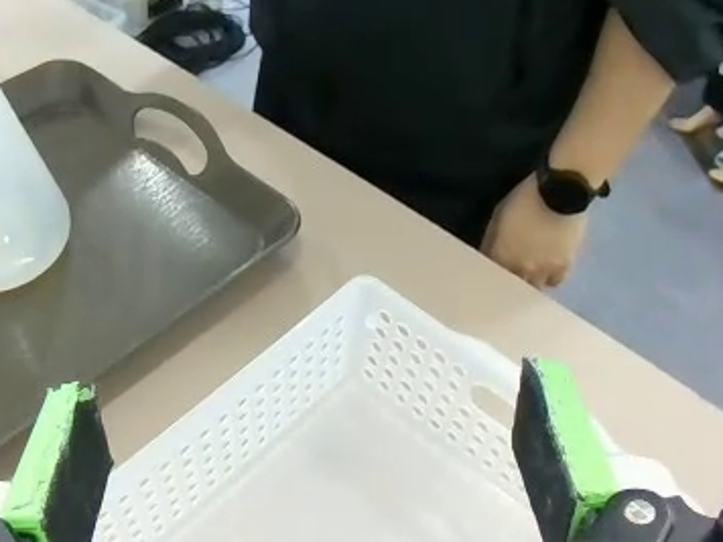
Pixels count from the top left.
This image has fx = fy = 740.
ok so the surface at [535, 130] and the surface at [297, 400], which one is further away from the camera in this shot
Tell me briefly. It's the surface at [535, 130].
What distance is the surface at [271, 370] from the camera at? A rough figure will do. Tell me briefly. The surface at [271, 370] sits about 351 millimeters away.
please estimate depth for the surface at [620, 437]
A rough figure will do. Tell me briefly. The depth is 428 millimeters.
The surface at [305, 346]: less than 200 millimeters from camera? No.
